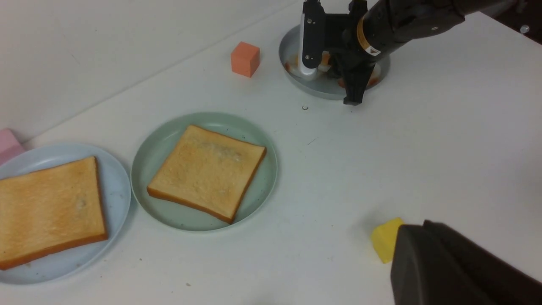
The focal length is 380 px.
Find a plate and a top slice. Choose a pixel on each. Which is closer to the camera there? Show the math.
Plate: pixel (61, 264), depth ≈ 43.3 cm
Top slice: pixel (204, 176), depth ≈ 48.8 cm
Compare the depths: 43.3 < 48.8
Answer: plate
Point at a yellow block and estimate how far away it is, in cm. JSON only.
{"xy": [384, 233], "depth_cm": 44.1}
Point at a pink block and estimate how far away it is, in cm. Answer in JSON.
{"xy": [12, 149], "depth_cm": 49.0}
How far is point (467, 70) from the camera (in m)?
0.663
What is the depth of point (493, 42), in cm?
71.2
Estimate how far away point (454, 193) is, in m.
0.516
